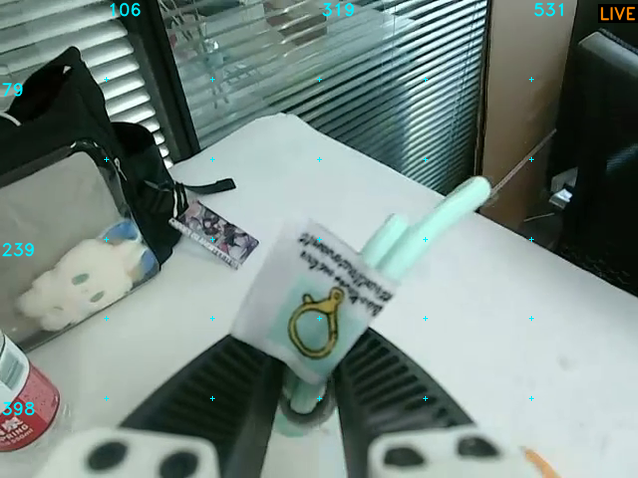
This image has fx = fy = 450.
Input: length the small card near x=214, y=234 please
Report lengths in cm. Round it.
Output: 10
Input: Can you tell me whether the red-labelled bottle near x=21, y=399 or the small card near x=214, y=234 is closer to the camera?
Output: red-labelled bottle
